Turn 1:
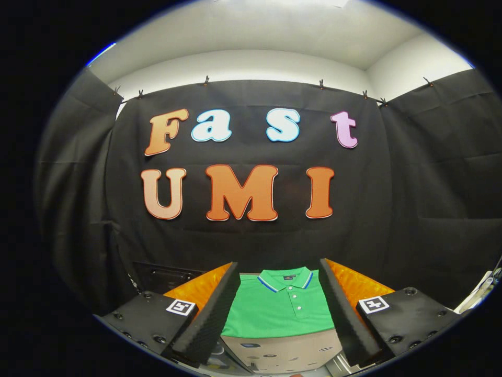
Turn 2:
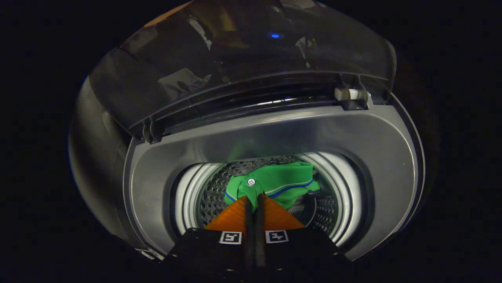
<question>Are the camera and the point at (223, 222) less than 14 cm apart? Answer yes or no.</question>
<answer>yes</answer>
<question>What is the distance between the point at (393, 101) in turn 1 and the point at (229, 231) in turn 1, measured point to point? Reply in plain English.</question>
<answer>Measured in 3D, the distance from the point at (393, 101) in turn 1 to the point at (229, 231) in turn 1 is 159.2 cm.</answer>
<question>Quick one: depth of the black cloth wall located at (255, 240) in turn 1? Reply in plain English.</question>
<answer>The camera sees the black cloth wall located at (255, 240) in turn 1 at a depth of 85.7 cm.</answer>
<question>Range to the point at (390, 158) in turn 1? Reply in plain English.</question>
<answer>The depth at the point at (390, 158) in turn 1 is 87.1 cm.</answer>
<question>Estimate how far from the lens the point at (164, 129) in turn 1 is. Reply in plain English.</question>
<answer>The point at (164, 129) in turn 1 lies at roughly 88.7 cm from the camera.</answer>
